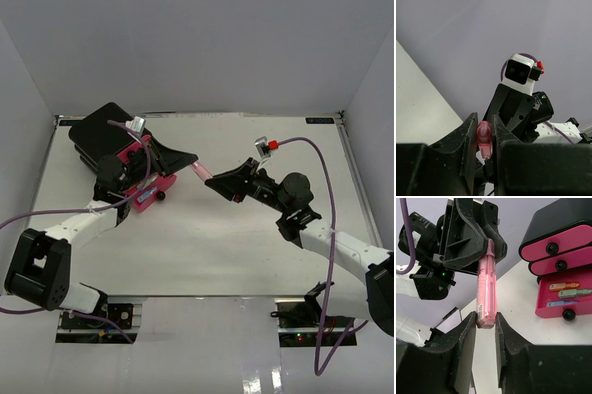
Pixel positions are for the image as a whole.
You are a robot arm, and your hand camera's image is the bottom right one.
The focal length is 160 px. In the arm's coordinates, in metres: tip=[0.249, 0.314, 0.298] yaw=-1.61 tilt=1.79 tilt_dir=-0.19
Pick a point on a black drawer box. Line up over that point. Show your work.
Black drawer box: at (570, 216)
Spot straight below the gripper: (485, 316)
Offset right in the image ~ 0.175 m
Offset up in the image ~ 0.293 m
Image right, in the arm's axes = (cos(yaw), sin(yaw)) = (cos(-1.61), sin(-1.61)) = (-0.039, -0.999)
Image up, in the arm's axes = (-sin(yaw), cos(yaw)) = (0.999, -0.039)
Move = offset right * image right + offset up * image up = 0.175 * (-0.039, -0.999) + 0.293 * (0.999, -0.039) = (0.286, -0.186) m
Target = tip + move = (0.249, 0.314) + (0.286, -0.186) = (0.535, 0.128) m
Distance to move = sqrt(0.286**2 + (-0.186)**2) = 0.341 m
Lined up to begin with (within 0.02 m)? 0.341 >= 0.02, so no
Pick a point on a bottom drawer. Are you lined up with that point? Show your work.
Bottom drawer: at (574, 305)
Spot straight below the gripper: (485, 316)
Offset right in the image ~ 0.090 m
Offset up in the image ~ 0.184 m
Image right, in the arm's axes = (cos(yaw), sin(yaw)) = (cos(-1.61), sin(-1.61)) = (-0.039, -0.999)
Image up, in the arm's axes = (-sin(yaw), cos(yaw)) = (0.999, -0.039)
Move = offset right * image right + offset up * image up = 0.090 * (-0.039, -0.999) + 0.184 * (0.999, -0.039) = (0.180, -0.097) m
Target = tip + move = (0.249, 0.314) + (0.180, -0.097) = (0.429, 0.217) m
Distance to move = sqrt(0.180**2 + (-0.097)**2) = 0.204 m
Lined up (within 0.02 m)? 0.204 >= 0.02, so no
